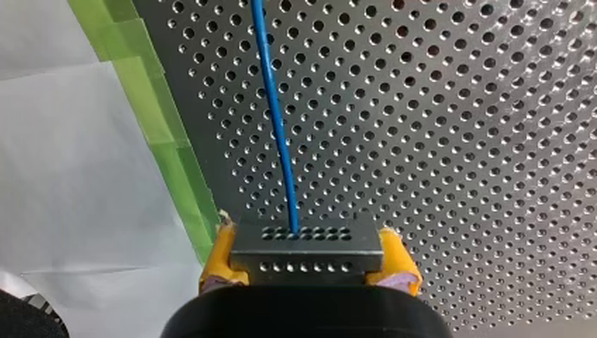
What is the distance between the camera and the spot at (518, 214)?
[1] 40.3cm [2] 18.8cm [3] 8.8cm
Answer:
[1] 40.3cm
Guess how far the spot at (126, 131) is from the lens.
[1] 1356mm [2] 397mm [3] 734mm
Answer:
[2] 397mm
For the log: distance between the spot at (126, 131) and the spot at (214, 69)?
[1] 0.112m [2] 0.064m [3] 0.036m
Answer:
[1] 0.112m
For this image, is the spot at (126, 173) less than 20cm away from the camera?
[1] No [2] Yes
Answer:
[1] No
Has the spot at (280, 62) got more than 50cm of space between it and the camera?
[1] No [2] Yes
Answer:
[1] No
